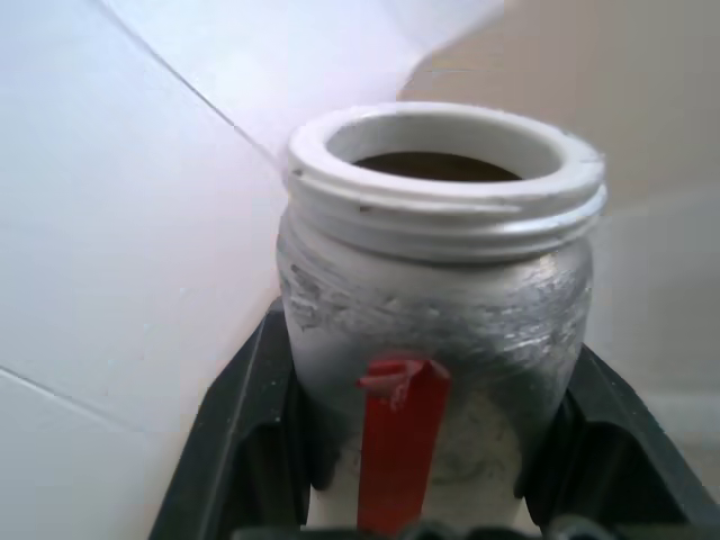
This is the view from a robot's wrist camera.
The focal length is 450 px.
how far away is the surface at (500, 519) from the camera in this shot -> 7.1 centimeters.
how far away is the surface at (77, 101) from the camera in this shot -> 51.3 centimeters.
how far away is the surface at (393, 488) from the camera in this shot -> 6.3 centimeters.
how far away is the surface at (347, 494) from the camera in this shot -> 6.8 centimeters.
